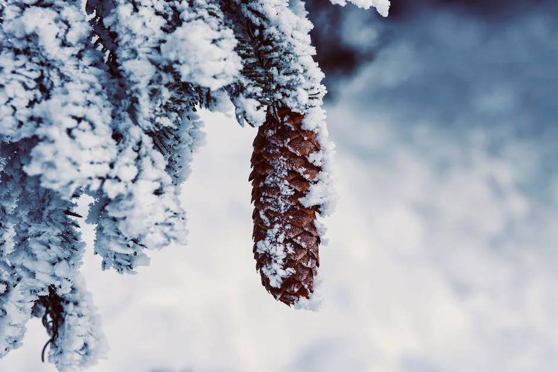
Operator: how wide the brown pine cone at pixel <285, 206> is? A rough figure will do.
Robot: 39 millimetres.
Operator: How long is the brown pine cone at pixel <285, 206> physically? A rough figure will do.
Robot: 123 millimetres.
